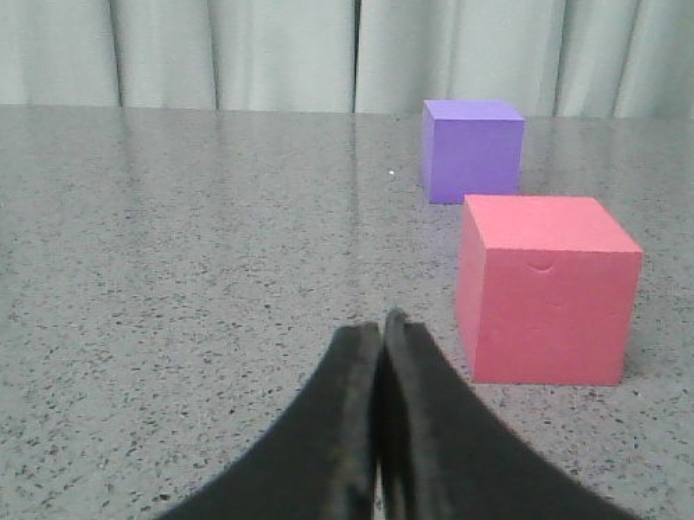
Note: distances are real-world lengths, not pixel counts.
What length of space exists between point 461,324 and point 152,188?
10.64 inches

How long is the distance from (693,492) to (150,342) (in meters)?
0.21

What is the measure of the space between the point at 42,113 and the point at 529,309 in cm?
58.4

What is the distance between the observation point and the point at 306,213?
0.44m

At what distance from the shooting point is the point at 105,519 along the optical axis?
215 mm

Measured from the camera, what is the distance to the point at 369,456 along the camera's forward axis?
0.278ft

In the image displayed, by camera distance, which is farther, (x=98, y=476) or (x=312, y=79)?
(x=312, y=79)

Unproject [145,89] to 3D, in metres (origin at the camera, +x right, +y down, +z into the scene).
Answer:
(-0.208, -0.176, 0.708)

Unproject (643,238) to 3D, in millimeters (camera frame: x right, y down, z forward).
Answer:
(181, -13, 410)

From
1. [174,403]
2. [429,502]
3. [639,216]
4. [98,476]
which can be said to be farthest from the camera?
[639,216]

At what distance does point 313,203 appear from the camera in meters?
0.46

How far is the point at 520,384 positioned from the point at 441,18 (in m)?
0.51

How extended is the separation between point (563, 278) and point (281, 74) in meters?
0.51

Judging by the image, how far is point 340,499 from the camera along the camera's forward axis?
0.07m

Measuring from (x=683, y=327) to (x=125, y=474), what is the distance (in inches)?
9.66

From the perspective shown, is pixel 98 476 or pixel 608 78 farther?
pixel 608 78

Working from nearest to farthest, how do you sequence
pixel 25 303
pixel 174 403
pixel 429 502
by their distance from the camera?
pixel 429 502
pixel 174 403
pixel 25 303

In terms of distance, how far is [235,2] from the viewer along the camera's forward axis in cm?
66.8

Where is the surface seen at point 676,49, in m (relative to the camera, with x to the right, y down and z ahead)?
(0.340, -0.217, 0.681)

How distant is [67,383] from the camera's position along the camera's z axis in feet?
0.91

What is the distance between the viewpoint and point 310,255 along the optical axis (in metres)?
0.39

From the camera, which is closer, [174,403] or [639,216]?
[174,403]

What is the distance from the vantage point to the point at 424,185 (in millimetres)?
489
